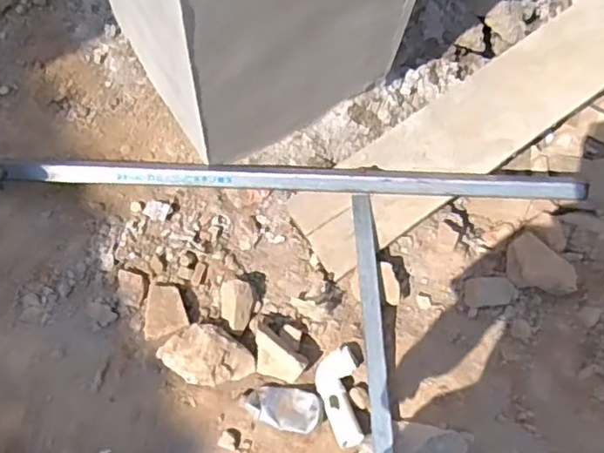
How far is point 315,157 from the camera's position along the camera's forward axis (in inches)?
59.66

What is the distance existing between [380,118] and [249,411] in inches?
31.59

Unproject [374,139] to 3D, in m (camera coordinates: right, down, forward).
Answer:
(0.181, -0.217, 1.526)

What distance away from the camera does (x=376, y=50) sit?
4.633 feet

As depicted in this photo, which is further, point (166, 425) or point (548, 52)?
point (548, 52)

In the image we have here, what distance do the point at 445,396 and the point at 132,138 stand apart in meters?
0.952

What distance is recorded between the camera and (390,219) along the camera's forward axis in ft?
4.664

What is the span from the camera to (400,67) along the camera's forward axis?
165.5 centimetres

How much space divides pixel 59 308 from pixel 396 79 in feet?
3.365

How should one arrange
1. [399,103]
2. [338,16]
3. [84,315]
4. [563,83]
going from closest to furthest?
[338,16]
[84,315]
[563,83]
[399,103]

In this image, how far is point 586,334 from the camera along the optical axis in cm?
134.6

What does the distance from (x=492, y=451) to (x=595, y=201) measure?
74.0cm

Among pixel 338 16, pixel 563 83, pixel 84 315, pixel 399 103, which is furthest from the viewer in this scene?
pixel 399 103

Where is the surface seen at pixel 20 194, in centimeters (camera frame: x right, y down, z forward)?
(-65.8, -7.4, 139.1)

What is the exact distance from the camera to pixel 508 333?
134.5cm

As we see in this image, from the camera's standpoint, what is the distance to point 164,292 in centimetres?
128.5

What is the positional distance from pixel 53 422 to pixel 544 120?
4.240 ft

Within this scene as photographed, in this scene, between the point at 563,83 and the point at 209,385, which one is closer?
the point at 209,385

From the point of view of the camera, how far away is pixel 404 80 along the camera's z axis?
1.651 meters

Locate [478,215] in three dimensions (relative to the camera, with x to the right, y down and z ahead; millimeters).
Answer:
(460, -29, 1607)

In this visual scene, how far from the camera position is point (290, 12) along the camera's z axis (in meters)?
1.103

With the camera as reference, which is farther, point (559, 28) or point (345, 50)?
point (559, 28)

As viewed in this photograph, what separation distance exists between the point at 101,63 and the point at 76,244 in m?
0.512
